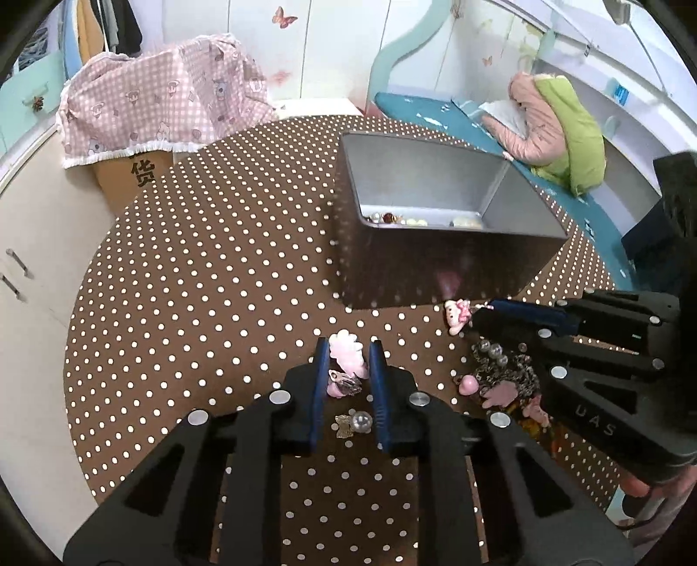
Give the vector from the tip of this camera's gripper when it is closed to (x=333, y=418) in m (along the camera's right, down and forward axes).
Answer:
(-0.007, 0.036, -0.007)

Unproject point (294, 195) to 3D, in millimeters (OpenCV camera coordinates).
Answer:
(-46, -72, 217)

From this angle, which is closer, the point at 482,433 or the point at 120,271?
the point at 482,433

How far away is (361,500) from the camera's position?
98 mm

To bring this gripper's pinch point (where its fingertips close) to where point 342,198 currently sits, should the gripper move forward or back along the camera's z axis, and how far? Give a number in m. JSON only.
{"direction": "forward", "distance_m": 0.024}

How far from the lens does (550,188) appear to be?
926 mm

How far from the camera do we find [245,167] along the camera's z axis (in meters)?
0.24

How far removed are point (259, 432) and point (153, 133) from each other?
2.972 feet

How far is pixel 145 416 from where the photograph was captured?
10.3 cm

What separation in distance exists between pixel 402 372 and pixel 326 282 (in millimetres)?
89

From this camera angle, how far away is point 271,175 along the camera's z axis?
232 mm

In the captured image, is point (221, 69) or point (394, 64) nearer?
point (221, 69)

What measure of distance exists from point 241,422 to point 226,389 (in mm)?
70

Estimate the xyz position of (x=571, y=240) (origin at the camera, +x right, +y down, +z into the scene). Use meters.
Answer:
(0.276, -0.048, 0.242)

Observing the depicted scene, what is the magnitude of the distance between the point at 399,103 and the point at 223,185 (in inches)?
52.13

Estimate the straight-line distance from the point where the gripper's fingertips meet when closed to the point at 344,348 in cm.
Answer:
0.2

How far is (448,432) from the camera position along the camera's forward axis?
6.2 cm

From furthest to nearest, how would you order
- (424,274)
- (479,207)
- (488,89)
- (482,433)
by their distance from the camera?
1. (488,89)
2. (479,207)
3. (424,274)
4. (482,433)

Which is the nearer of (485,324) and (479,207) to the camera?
(485,324)

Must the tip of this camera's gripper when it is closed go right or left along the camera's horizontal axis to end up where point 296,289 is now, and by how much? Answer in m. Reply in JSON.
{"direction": "left", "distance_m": 0.033}

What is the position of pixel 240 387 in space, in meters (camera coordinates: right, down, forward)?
(-0.058, 0.057, 0.126)

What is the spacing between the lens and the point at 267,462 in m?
0.05

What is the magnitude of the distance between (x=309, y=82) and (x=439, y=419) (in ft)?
5.15

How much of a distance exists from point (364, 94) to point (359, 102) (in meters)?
0.06

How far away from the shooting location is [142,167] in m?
0.64

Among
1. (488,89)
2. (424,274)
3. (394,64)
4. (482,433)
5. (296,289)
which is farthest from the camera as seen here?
(488,89)

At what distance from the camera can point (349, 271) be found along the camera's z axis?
141 mm
